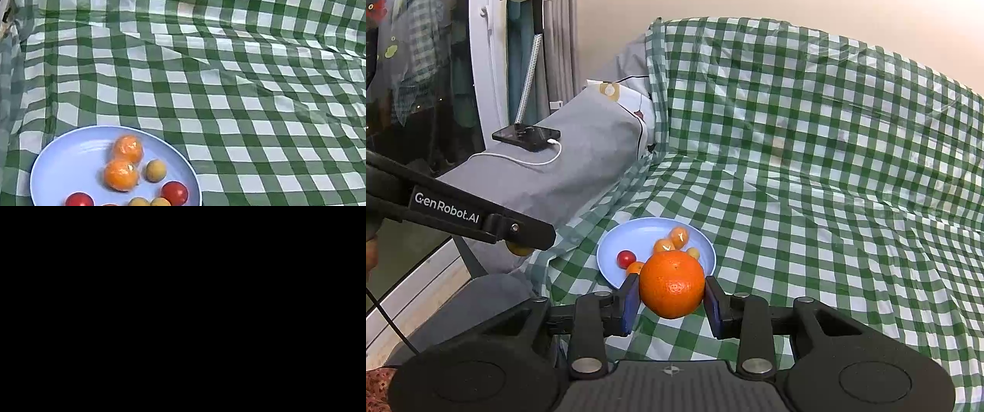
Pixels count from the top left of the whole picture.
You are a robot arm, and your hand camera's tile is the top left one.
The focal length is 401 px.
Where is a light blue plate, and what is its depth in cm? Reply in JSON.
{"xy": [66, 170], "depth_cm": 46.6}
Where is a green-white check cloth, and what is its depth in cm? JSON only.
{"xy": [302, 101], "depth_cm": 70.6}
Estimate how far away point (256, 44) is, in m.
0.799
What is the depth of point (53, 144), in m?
0.467
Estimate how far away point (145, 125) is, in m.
0.568
